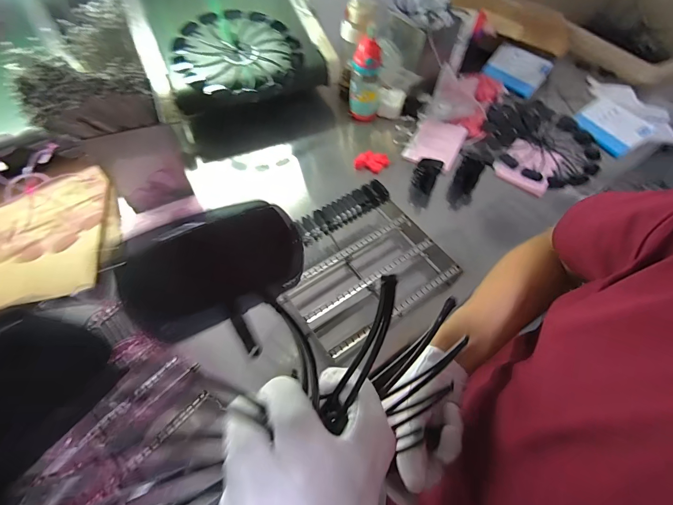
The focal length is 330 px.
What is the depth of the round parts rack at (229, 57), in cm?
88.4
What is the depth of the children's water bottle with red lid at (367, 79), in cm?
90.9
